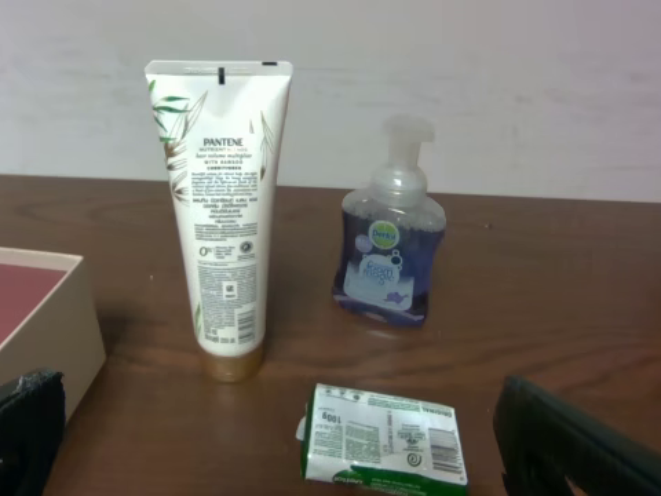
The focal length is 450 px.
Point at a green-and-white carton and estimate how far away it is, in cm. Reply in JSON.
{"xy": [380, 438], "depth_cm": 24.5}
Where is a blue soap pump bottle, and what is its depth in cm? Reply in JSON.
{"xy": [393, 218], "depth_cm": 32.7}
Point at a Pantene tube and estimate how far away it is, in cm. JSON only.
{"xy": [218, 98], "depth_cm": 23.3}
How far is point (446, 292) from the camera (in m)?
0.41
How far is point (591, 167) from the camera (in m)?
0.57
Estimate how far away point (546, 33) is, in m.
0.49
